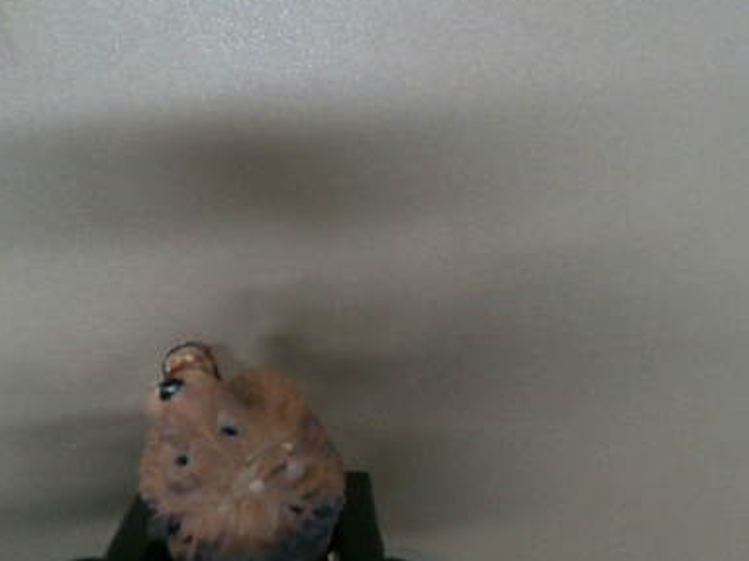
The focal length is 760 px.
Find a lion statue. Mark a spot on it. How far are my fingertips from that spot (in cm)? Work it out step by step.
Where the fingertips would meet: at (254, 517), depth ~ 16.4 cm
Lion statue: at (242, 465), depth ~ 12.4 cm
Forward = object depth - fingertip depth = 12.4 - 16.4 = -4.0 cm
Right of the fingertips ~ 0.1 cm
Down from the fingertips ~ -2.4 cm
Straight-line distance = sqrt(forward**2 + right**2 + down**2) = sqrt((-4.0)**2 + 0.1**2 + (-2.4)**2) = 4.7 cm
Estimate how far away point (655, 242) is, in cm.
19.5
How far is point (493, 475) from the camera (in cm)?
20.7
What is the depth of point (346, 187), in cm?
18.8
